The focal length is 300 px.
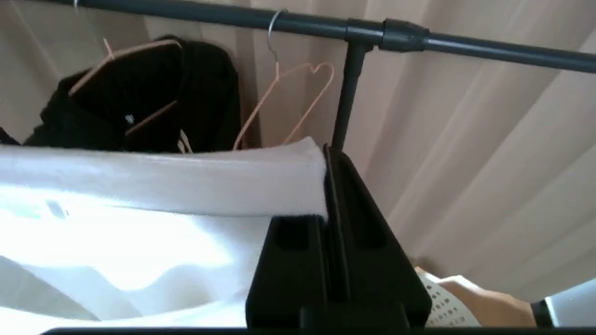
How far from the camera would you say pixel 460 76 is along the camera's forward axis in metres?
0.619

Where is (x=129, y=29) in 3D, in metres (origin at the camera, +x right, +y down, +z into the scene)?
(-0.365, -0.298, 0.647)

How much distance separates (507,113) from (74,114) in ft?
2.680

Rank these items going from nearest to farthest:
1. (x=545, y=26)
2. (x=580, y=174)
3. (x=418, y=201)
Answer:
(x=545, y=26), (x=580, y=174), (x=418, y=201)

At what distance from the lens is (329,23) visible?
1.131 feet

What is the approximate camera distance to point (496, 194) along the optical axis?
0.854m

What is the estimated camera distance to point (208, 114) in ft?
2.108

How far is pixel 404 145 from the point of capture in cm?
80.7

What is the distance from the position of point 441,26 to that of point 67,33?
32.95 inches

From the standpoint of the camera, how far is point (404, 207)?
97.7 cm

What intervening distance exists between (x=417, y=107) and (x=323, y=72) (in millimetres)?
241

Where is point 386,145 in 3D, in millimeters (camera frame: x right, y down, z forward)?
(247, -61, 859)

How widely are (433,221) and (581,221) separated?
396 millimetres

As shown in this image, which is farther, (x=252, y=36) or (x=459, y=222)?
(x=459, y=222)

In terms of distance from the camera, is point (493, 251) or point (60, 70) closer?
point (60, 70)

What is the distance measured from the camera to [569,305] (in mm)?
1142

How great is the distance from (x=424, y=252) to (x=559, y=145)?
0.632m

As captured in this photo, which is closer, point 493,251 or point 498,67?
point 498,67

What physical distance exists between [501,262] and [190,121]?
1198 millimetres

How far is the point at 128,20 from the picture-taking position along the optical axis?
0.631 meters

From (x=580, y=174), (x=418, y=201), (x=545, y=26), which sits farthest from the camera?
(x=418, y=201)

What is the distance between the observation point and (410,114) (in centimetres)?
74.5

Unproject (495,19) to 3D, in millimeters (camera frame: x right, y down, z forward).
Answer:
(336, -253, 515)
